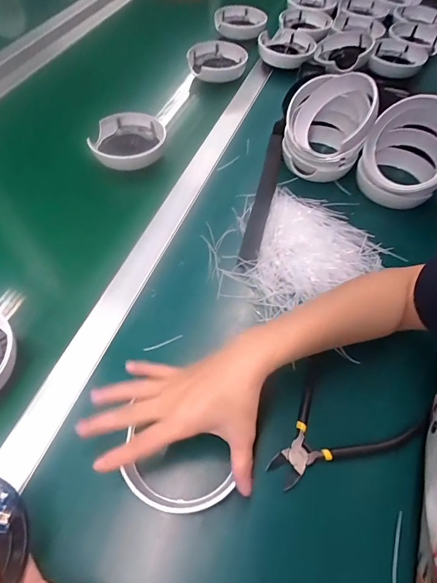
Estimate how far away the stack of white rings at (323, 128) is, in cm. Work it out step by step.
Opposite edges: (330, 74), (330, 181)
Actual size ≈ 16.3 cm
Apparent size = 181 − 74 = 107 px
Focal length ≈ 350 px
Depth = focal length × actual size / apparent size = 350 × 16.3 / 107 = 53.3 cm
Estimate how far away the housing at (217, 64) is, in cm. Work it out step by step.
Opposite edges: (186, 59), (248, 59)
Actual size ≈ 12.6 cm
Apparent size = 248 − 186 = 62 px
Depth = focal length × actual size / apparent size = 350 × 12.6 / 62 = 71.1 cm
